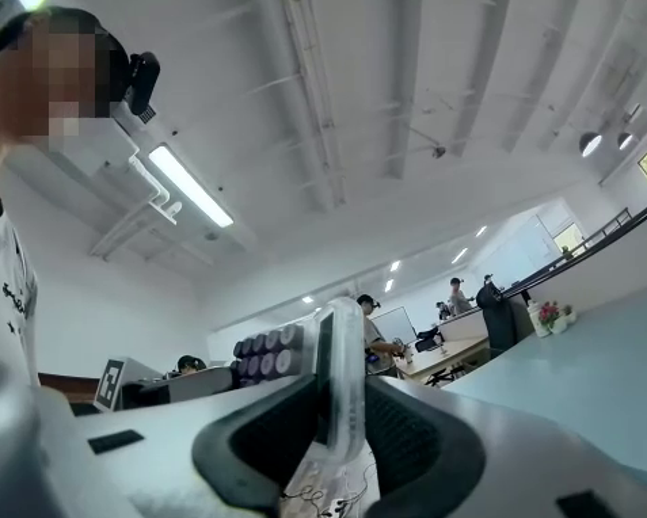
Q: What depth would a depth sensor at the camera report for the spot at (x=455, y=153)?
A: about 10.8ft
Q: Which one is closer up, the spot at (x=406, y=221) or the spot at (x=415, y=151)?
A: the spot at (x=415, y=151)
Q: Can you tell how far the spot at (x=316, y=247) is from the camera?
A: about 10.6ft
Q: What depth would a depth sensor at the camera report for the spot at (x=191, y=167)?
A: about 6.4ft
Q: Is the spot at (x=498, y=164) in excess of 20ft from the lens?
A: no
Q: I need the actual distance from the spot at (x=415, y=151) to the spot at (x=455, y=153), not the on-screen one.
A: about 5.8ft
